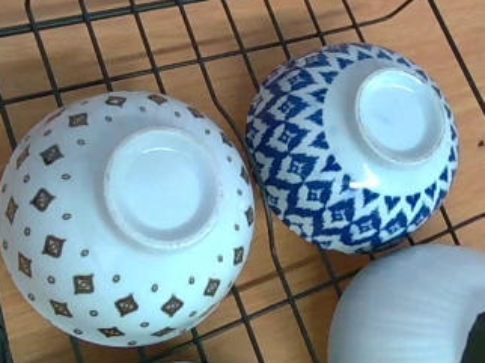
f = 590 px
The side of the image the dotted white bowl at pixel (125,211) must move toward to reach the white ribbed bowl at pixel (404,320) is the right.
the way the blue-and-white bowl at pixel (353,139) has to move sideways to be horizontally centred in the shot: left.
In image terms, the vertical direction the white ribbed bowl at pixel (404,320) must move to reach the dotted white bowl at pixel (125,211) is up.
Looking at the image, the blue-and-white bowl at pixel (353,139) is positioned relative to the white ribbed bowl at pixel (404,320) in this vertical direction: up.
